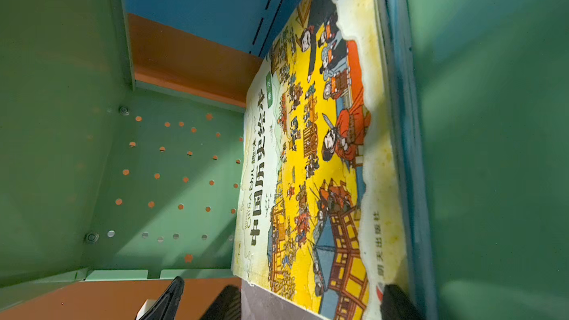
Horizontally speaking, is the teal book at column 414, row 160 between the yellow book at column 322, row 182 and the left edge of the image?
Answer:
No.
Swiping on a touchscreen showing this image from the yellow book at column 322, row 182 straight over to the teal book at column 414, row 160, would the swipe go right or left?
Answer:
Right.
